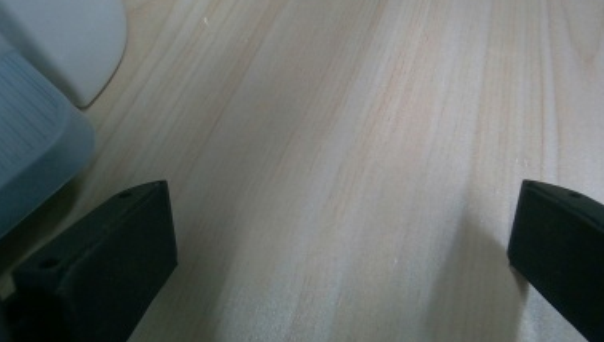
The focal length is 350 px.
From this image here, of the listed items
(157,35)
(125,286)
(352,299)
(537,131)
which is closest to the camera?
(125,286)

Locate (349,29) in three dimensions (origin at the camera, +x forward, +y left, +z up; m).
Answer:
(0.136, -0.019, 0.056)

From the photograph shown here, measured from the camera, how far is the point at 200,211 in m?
0.10

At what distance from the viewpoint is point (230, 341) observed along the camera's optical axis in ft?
0.28

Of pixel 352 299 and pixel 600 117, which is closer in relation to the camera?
pixel 352 299

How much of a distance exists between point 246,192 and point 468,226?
66mm

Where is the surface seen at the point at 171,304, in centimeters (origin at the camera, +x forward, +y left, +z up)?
(9.0, 3.4, -3.5)

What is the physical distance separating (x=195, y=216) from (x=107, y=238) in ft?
0.13

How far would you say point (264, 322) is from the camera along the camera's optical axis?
0.09 meters

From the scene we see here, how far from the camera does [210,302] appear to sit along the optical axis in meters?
0.09

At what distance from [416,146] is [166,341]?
0.09 metres

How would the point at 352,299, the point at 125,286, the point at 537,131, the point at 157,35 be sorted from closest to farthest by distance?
the point at 125,286 < the point at 352,299 < the point at 537,131 < the point at 157,35

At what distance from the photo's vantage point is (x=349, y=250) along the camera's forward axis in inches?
3.79

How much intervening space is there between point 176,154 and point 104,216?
4.5cm

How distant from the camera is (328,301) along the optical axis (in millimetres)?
90

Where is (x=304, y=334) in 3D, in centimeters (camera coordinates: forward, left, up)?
(8.7, -0.1, -4.1)

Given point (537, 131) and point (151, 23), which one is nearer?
point (537, 131)

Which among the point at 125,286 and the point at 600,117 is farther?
the point at 600,117

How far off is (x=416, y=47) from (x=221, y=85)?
7.5cm

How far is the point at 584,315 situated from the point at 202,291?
0.08m

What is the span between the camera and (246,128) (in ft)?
0.38

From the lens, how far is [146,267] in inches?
2.93

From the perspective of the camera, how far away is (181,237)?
98 mm
